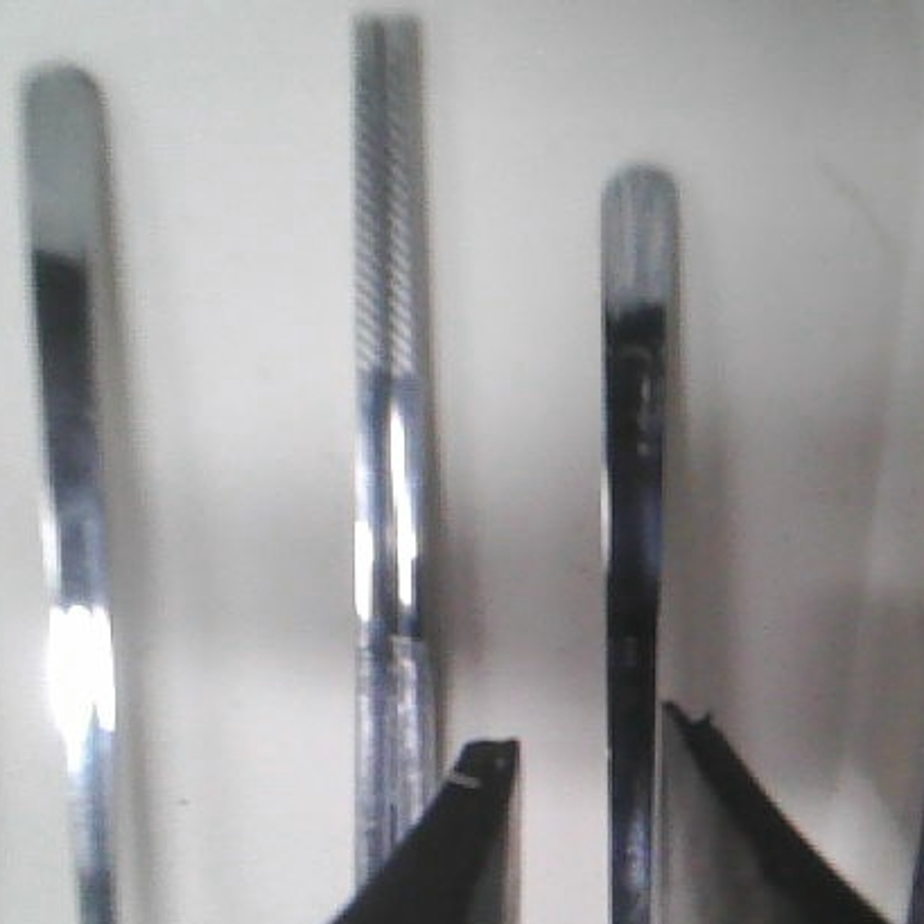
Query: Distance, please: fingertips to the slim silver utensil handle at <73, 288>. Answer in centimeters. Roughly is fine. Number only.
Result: 10
